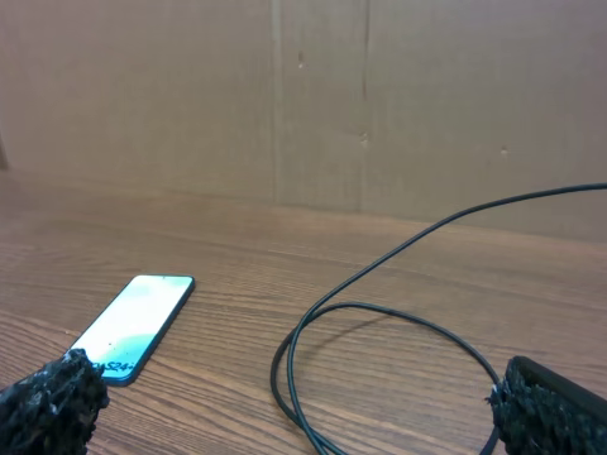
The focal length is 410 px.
[INFO] closer one (the spot at <152, 97>, the spot at <512, 173>): the spot at <512, 173>
[INFO] estimated depth of the spot at <143, 215>: 66.9 cm
[INFO] distance camera to the spot at <344, 283>: 43.2 cm
[INFO] range to the spot at <570, 113>: 50.2 cm
[INFO] sensor-to-spot at <233, 430> distance: 29.8 cm
[INFO] camera range to the spot at <257, 89>: 64.4 cm
